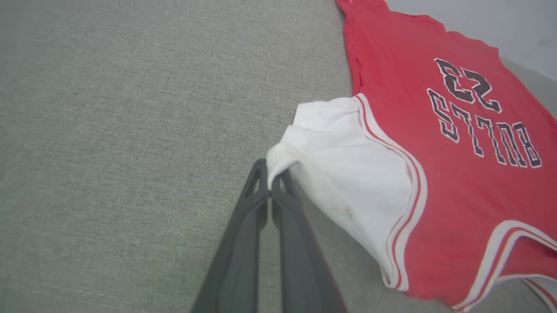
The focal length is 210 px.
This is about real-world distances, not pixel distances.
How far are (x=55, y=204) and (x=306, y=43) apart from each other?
25.8 centimetres

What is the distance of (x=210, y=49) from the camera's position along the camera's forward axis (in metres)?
0.203

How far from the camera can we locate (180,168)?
150 millimetres

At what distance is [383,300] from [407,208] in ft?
0.218

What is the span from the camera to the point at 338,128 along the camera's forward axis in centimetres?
18.1

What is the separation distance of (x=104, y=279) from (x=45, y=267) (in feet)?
0.111

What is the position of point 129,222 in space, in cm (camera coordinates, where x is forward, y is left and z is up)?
(13.1, 9.3, -4.6)

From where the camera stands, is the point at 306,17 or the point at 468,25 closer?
the point at 306,17

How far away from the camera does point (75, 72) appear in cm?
16.7

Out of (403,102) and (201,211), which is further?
(403,102)

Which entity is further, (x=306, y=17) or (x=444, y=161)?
(x=306, y=17)

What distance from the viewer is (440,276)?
0.482 feet

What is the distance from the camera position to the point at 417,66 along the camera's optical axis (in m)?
0.267

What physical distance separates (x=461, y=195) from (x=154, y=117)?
26.4cm

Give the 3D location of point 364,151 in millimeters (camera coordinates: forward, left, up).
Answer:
(169, -70, -2)

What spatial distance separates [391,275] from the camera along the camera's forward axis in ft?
0.456

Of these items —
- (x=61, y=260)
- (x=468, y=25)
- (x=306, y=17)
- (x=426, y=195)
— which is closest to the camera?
(x=61, y=260)

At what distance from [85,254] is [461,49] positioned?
525 millimetres

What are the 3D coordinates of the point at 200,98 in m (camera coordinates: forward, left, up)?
(0.175, 0.063, 0.043)

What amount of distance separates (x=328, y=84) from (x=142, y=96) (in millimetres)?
166

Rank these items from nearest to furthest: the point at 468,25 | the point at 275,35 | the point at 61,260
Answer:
1. the point at 61,260
2. the point at 275,35
3. the point at 468,25

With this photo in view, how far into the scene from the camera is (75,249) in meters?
0.119

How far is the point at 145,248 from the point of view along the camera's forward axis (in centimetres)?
12.8
